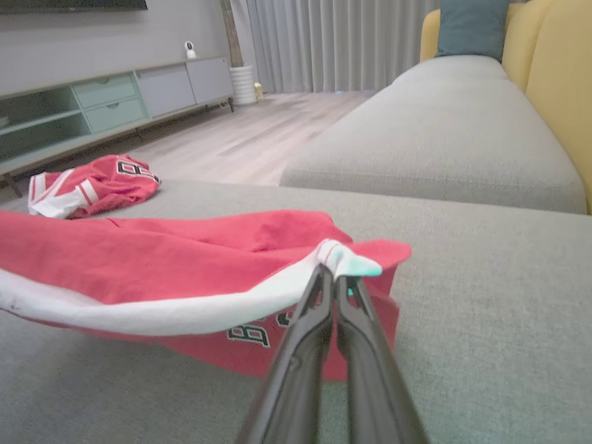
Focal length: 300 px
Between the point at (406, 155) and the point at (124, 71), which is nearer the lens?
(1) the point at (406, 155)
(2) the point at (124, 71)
1
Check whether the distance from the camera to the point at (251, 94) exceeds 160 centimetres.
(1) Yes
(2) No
1
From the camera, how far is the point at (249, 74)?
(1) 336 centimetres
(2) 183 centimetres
1
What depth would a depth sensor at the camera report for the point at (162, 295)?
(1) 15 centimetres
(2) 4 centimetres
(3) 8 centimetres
1
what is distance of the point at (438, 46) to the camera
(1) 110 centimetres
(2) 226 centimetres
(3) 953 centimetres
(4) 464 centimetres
2
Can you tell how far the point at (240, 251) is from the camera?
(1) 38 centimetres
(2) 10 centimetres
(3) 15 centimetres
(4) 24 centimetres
3
